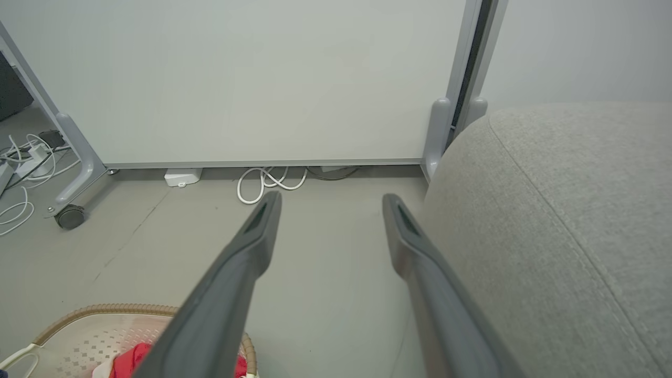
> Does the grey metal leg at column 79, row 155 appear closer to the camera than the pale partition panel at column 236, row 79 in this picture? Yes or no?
No
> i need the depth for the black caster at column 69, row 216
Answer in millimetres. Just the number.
640
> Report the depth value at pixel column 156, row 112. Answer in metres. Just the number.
0.626
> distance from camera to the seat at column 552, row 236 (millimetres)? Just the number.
173
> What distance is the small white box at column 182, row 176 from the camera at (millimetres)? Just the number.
763
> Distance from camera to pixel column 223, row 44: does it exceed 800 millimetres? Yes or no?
No
